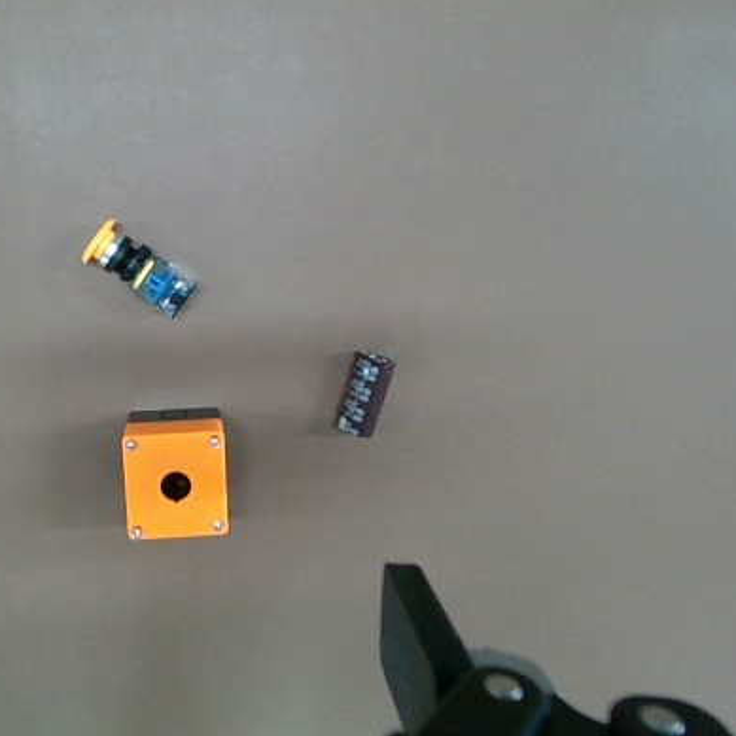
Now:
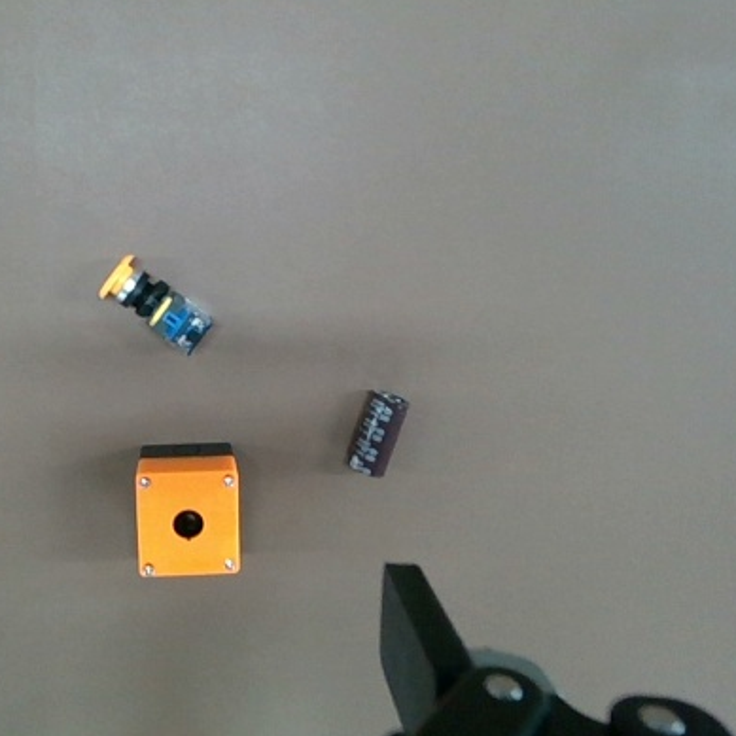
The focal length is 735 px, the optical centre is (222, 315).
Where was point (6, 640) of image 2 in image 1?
[1, 606]
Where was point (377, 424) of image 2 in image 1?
[364, 385]
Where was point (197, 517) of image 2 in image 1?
[185, 479]
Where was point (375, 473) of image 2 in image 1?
[363, 434]
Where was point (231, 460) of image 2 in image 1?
[218, 422]
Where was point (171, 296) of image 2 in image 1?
[153, 259]
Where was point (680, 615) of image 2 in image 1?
[672, 573]
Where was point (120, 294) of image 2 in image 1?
[102, 258]
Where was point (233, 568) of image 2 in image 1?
[222, 529]
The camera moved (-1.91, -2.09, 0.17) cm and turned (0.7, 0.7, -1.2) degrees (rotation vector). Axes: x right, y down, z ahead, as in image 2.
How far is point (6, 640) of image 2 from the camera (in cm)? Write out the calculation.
In image 1: (1, 606)
Lens distortion: small
Corrected for the turn = (1, 606) rotated by (-0.7, -0.7, 1.2) degrees = (-16, 613)
Disparity in y = 613 - 640 = -27 px
Pixels from centre = 613 - 315 = 298 px
Depth = (focal length × move down - pixels from centre × move ahead) / disparity = (735 × (-2.09) - 298 × 0.17) / (-27) = (-1536.15 - 50.66) / (-27) = -1586.81 / (-27) = 58.8 cm
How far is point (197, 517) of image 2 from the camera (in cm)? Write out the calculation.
In image 1: (185, 479)
Lens distortion: small
Corrected for the turn = (185, 479) rotated by (-0.7, -0.7, 1.2) degrees = (172, 488)
Disparity in y = 488 - 517 = -29 px
Pixels from centre = 488 - 315 = 173 px
Depth = (focal length × move down - pixels from centre × move ahead) / disparity = (735 × (-2.09) - 173 × 0.17) / (-29) = (-1536.15 - 29.41) / (-29) = -1565.56 / (-29) = 54.0 cm
